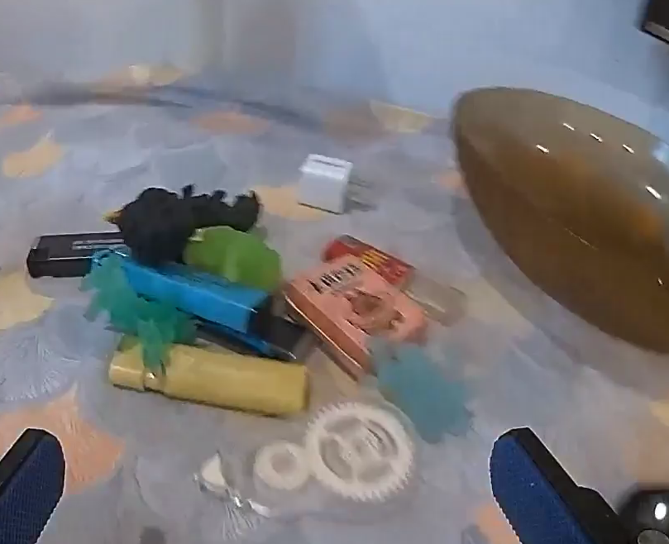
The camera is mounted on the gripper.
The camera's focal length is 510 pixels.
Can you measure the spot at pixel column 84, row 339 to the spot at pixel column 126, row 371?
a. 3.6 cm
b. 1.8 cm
a. 3.6 cm

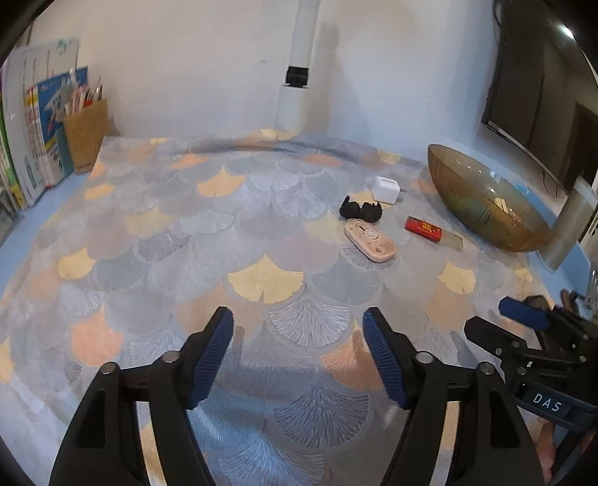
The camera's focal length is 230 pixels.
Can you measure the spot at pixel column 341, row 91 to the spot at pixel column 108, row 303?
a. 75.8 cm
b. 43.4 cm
b. 43.4 cm

